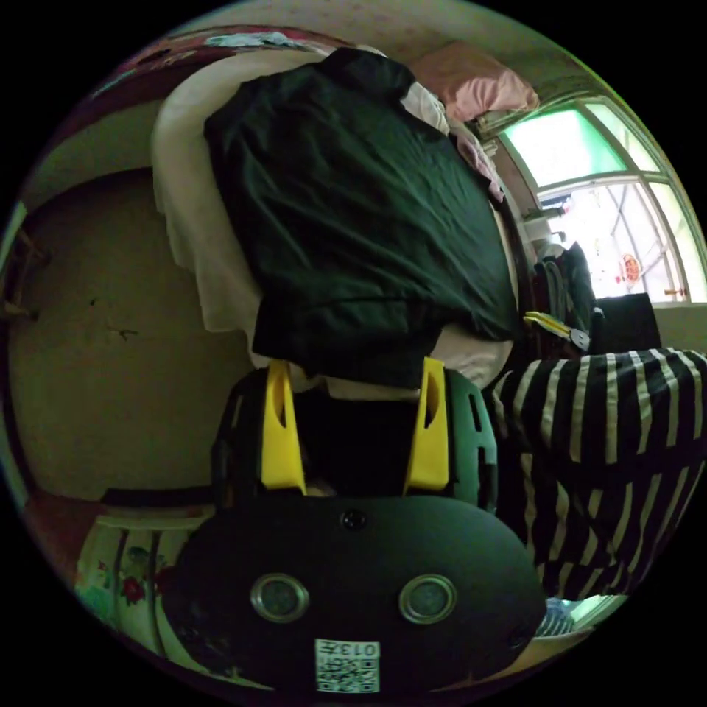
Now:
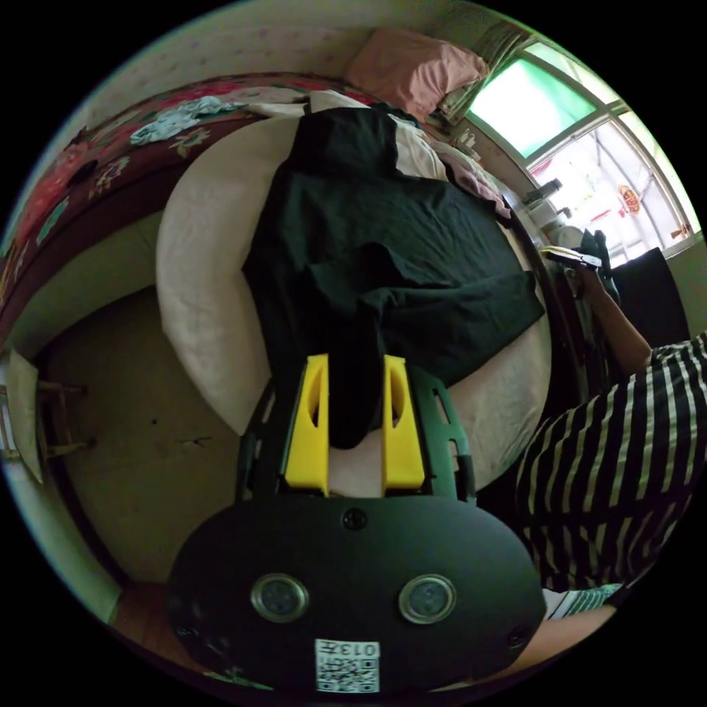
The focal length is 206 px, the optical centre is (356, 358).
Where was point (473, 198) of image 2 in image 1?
[469, 168]
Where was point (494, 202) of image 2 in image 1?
[489, 181]
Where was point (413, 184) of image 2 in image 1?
[413, 121]
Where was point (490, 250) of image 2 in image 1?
[472, 200]
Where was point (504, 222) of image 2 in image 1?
[495, 203]
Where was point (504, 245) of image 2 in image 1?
[488, 213]
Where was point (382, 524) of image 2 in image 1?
on the gripper
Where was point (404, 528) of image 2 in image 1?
on the gripper
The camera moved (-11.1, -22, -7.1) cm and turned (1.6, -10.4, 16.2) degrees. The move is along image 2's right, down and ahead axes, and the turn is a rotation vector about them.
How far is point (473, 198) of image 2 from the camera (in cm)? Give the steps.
Same point in image 1: (469, 168)
Lens distortion: too large to triangulate
Depth by eye: about 49.9 cm
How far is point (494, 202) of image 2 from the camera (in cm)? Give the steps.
Same point in image 1: (489, 181)
Lens distortion: too large to triangulate
Depth by eye: about 51.6 cm
